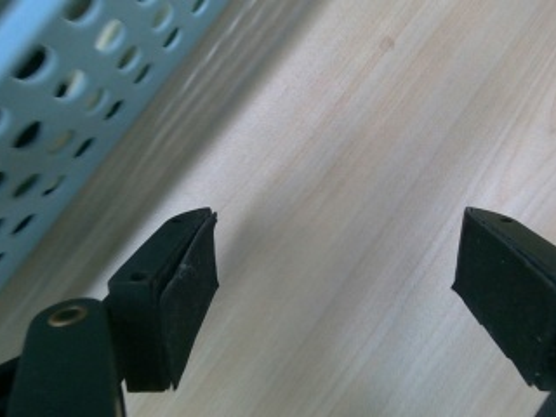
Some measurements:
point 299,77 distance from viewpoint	151 millimetres
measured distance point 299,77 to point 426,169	65 millimetres
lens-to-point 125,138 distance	146 millimetres
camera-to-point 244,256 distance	151 millimetres
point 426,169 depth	157 millimetres
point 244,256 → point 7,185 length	80 millimetres
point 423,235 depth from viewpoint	157 millimetres
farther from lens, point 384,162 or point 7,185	point 384,162
